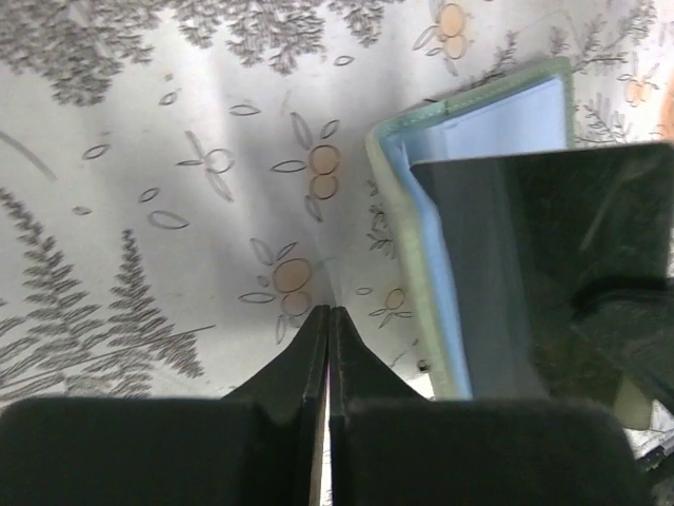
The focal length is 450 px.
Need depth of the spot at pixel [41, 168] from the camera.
103 mm
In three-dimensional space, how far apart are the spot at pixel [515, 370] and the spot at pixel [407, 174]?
66 mm
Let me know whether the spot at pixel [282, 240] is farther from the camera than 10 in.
No
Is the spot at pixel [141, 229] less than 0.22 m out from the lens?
Yes
